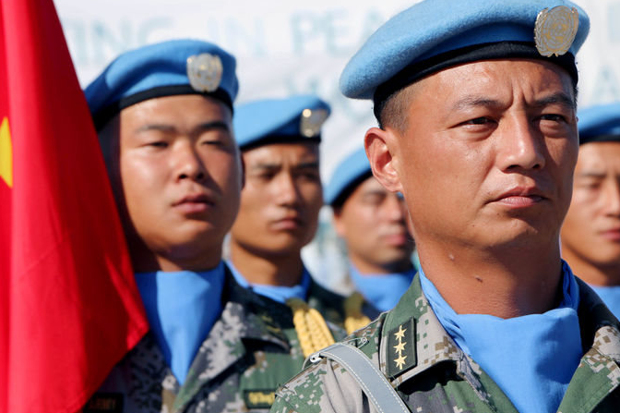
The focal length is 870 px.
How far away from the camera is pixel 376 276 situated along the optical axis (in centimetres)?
591

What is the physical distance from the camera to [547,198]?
6.70ft

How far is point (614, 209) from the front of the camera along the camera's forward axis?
174 inches

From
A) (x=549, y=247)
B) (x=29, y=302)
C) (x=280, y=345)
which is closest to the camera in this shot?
(x=549, y=247)

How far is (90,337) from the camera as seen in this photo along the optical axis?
299 cm

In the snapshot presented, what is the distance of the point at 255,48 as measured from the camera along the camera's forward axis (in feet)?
20.9

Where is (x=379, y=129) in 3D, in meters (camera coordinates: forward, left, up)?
(2.34, -0.19, 0.21)

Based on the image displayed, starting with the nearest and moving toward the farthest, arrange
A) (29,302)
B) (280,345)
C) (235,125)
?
(29,302), (280,345), (235,125)

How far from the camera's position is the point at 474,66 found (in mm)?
2098

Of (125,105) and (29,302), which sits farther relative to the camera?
(125,105)

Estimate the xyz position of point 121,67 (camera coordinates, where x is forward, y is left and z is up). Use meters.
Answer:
(3.49, 0.75, 0.55)

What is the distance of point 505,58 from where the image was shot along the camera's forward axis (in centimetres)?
210

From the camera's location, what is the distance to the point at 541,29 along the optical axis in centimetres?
209

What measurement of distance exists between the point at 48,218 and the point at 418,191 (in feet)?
4.77

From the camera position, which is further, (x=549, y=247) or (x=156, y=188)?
(x=156, y=188)

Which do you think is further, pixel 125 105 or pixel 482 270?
pixel 125 105

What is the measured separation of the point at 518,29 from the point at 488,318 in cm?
70

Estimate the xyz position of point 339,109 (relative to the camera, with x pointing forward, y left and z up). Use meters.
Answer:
(6.52, -0.22, 0.72)

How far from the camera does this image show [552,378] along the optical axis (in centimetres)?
200

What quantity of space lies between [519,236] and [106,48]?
183 inches

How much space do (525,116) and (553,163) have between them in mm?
130

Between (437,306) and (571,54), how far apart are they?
722mm

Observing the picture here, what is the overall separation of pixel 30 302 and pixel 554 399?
5.80 ft
